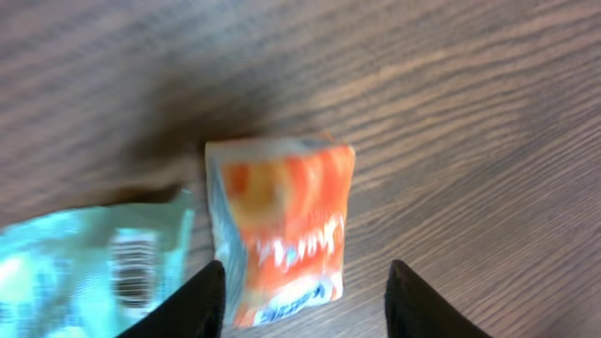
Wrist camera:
Does the small orange packet at 278,178 lie closer than 79 millimetres to the tips of the claw?
a: Yes
b: No
Answer:
a: Yes
Is the gripper lined up with the teal packet at 92,258 to within 50 millimetres?
a: Yes
b: No
Answer:
b: No
What's the along-axis gap between the gripper tips and the teal packet at 92,258 (mm)?
Answer:
12 millimetres
